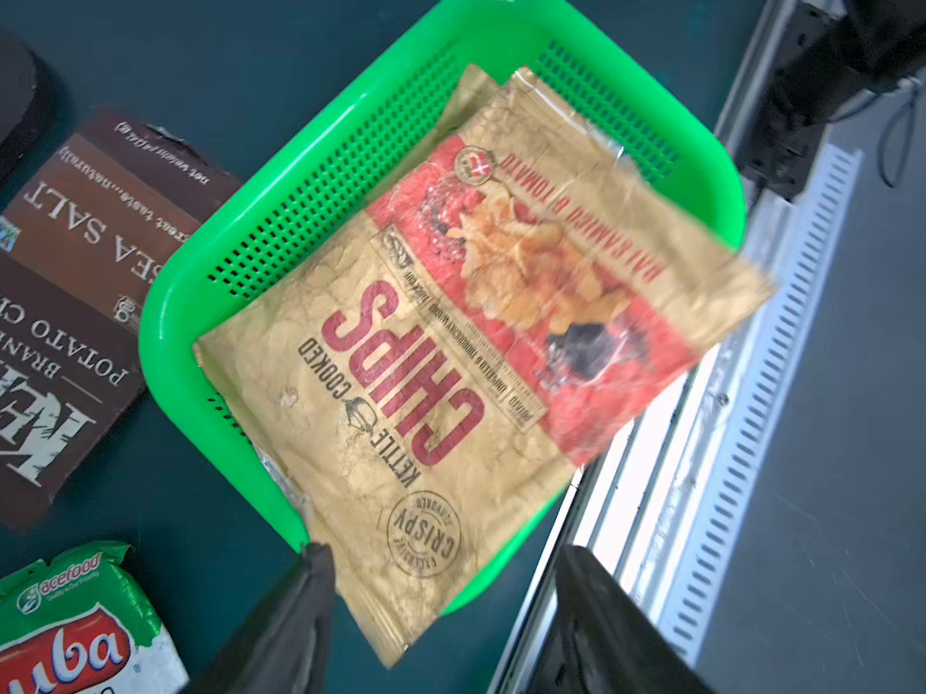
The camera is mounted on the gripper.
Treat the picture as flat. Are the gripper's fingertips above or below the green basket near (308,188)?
Below
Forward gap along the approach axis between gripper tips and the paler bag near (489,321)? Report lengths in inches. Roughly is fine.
About 7 in
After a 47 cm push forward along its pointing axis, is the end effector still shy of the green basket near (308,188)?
No
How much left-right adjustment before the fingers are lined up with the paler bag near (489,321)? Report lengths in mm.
28 mm to the right
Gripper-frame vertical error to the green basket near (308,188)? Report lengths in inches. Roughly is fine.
2 in up
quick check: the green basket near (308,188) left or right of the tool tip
Left
